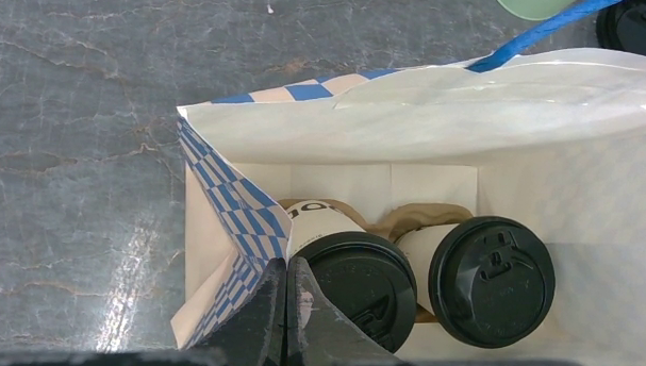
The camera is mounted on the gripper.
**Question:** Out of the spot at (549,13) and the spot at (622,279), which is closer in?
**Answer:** The spot at (622,279).

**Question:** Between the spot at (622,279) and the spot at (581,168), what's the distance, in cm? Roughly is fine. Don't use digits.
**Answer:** Seven centimetres.

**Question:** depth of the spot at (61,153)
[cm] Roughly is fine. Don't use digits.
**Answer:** Thirty-six centimetres.

